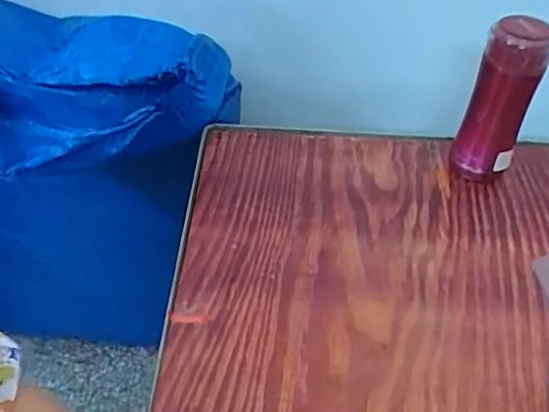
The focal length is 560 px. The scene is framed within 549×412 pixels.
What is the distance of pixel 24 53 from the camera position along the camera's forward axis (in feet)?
2.50

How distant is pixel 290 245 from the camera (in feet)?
1.99

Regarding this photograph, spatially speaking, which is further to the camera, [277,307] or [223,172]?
[223,172]

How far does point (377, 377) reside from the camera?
0.49 metres

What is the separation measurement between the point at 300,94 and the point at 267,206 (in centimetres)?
47.6

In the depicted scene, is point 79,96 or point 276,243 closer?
point 276,243

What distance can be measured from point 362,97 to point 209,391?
0.67m

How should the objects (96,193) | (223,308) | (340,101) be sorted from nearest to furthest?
(223,308) → (96,193) → (340,101)

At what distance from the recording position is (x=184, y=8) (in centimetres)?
118.0

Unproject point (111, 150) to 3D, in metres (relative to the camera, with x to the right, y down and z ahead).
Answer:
(-0.219, -0.074, 0.756)

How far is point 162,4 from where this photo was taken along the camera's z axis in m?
1.22

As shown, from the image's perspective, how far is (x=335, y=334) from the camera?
0.51m

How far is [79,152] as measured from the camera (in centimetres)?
78.4

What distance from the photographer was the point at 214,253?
0.60 m

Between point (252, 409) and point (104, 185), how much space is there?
47.8 centimetres

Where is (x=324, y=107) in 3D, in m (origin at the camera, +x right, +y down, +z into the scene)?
(0.095, -0.188, 1.087)

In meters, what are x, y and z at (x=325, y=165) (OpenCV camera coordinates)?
(0.066, -0.052, 0.737)

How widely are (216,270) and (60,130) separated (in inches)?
13.52

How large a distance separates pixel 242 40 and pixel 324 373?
80.7 centimetres

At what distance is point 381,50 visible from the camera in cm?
84.5

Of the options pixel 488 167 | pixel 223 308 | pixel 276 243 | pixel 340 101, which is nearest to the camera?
pixel 223 308

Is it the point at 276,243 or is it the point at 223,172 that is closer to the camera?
the point at 276,243

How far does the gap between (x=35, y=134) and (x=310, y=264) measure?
44.1 cm
